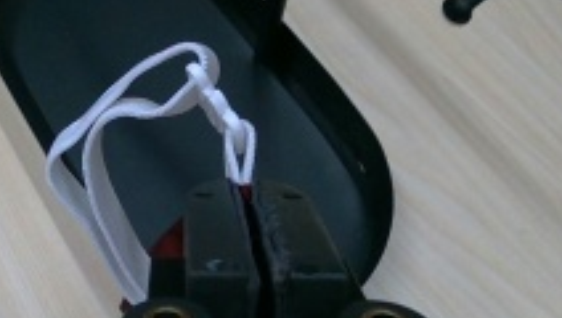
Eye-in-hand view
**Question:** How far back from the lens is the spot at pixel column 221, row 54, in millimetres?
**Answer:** 359 millimetres.

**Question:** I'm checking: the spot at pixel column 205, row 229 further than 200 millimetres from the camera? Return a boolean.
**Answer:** False

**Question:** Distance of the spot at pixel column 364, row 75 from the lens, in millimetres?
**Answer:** 376 millimetres.

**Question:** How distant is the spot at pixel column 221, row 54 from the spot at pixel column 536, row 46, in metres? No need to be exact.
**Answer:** 0.21 metres.

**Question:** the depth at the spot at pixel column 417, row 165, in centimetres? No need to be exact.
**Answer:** 35 centimetres.

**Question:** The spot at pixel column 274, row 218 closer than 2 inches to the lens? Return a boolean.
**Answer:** False

